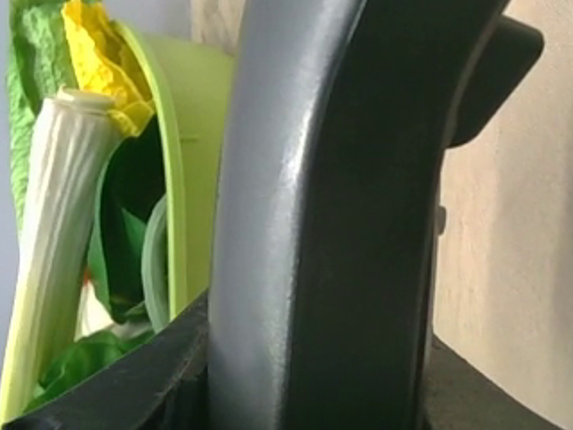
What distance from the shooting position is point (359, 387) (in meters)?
0.07

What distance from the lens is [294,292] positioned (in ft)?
0.21

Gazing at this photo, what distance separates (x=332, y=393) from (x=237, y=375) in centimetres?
1.0

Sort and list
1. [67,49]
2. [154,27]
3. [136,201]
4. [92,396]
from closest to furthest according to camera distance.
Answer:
[92,396] → [136,201] → [67,49] → [154,27]

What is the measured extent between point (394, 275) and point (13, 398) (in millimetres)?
405

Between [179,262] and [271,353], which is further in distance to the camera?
[179,262]

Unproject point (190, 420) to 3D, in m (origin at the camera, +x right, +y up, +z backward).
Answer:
(-0.011, -0.024, -0.086)

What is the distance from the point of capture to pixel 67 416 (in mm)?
81

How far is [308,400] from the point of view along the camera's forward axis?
0.07m

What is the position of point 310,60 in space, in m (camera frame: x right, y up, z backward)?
(0.002, 0.013, -0.060)

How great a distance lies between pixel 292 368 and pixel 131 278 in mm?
324

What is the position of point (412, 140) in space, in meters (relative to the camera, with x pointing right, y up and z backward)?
(0.011, 0.007, -0.061)

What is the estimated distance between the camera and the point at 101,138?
15.70 inches

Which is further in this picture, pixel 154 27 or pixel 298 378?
pixel 154 27

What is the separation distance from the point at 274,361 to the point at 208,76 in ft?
1.08

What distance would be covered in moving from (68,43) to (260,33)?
1.361 ft

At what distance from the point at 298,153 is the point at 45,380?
39.5cm

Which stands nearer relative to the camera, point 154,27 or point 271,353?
point 271,353

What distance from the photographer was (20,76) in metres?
0.48

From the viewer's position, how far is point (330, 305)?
66 mm

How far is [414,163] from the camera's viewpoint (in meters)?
0.06

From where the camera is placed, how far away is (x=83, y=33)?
42.5 cm

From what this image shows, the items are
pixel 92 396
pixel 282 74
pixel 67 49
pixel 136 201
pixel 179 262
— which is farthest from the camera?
pixel 67 49
